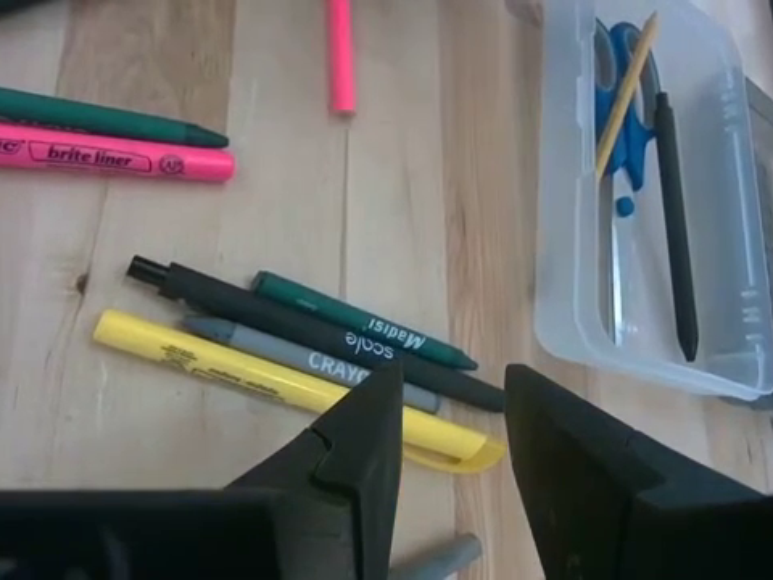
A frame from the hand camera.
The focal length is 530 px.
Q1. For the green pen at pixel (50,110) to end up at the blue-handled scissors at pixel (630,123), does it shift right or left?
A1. Right.

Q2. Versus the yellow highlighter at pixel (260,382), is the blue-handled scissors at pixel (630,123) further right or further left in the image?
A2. Right.

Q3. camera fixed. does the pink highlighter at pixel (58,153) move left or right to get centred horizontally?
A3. Right.

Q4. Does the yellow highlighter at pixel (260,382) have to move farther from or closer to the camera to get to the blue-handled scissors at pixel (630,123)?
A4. Farther.

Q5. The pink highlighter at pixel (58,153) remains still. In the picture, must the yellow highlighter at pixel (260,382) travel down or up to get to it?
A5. Up.

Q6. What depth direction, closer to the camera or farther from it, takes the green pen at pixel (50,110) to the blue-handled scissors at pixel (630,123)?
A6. Farther.

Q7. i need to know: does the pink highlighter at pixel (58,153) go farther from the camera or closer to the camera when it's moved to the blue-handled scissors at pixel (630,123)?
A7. Farther.

